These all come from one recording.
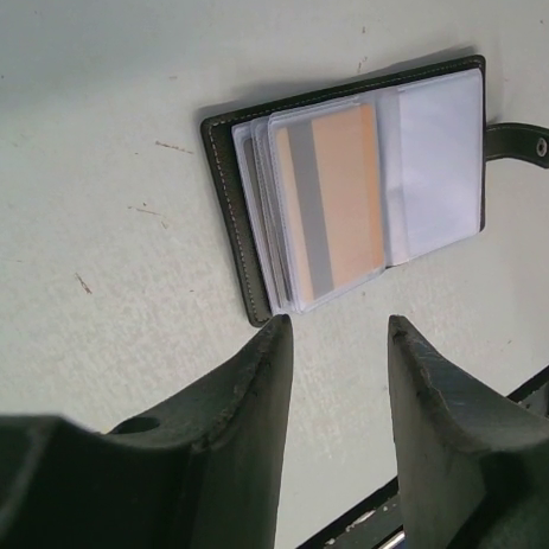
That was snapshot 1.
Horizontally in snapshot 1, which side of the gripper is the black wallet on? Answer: Right
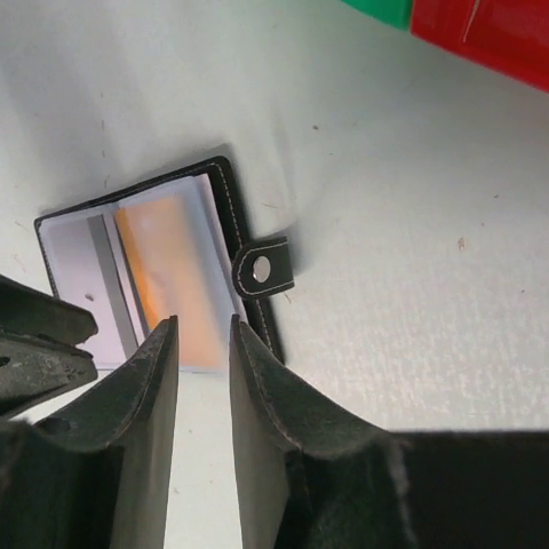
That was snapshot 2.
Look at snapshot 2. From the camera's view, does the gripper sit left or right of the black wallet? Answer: Right
